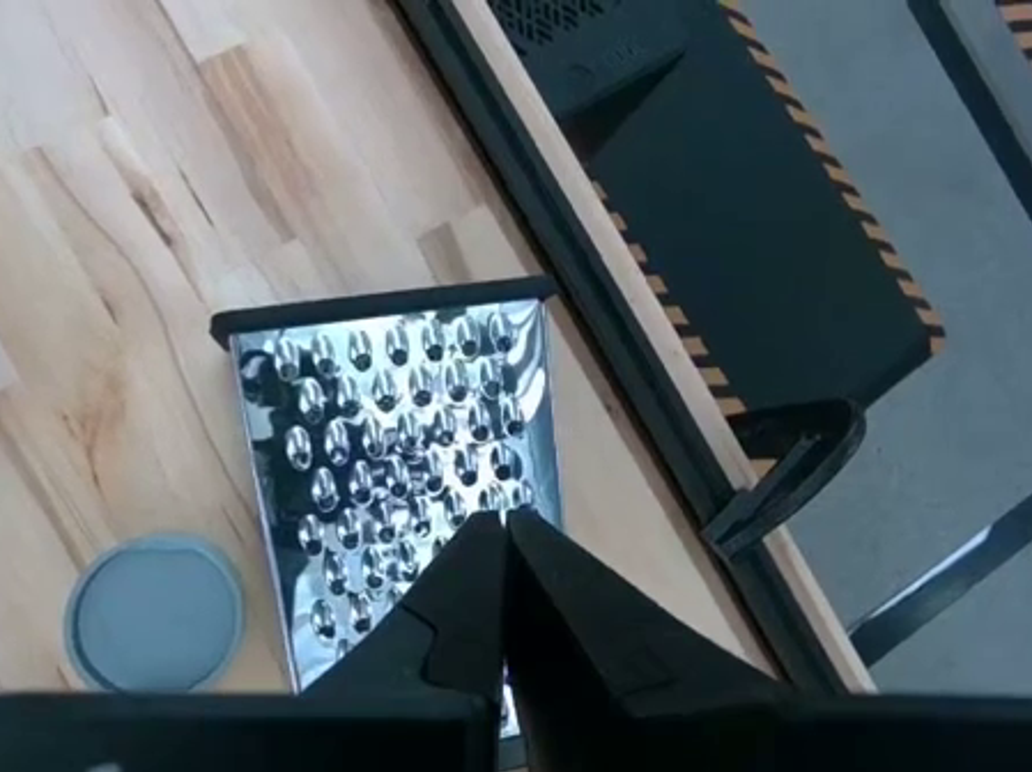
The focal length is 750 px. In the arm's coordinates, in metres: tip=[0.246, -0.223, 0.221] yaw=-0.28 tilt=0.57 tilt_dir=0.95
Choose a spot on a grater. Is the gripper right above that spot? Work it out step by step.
Grater: pixel (405, 469)
Going straight down, the gripper lands at: (369, 547)
Offset right in the picture ≈ 0.013 m
Offset up in the picture ≈ 0.029 m
Picture right, in the arm's axes = (cos(yaw), sin(yaw)) = (cos(-0.28), sin(-0.28)) = (0.961, -0.276)
Picture up, in the arm's axes = (-sin(yaw), cos(yaw)) = (0.276, 0.961)
Move = offset right × picture right + offset up × picture up = 0.013 × (0.961, -0.276) + 0.029 × (0.276, 0.961) = (0.020, 0.024) m
Target = tip + move = (0.246, -0.223) + (0.020, 0.024) = (0.266, -0.199) m
Distance to move = √(0.020² + 0.024²) = 0.031 m
Lined up (within 0.02 m)? 0.031 ≥ 0.02, so no
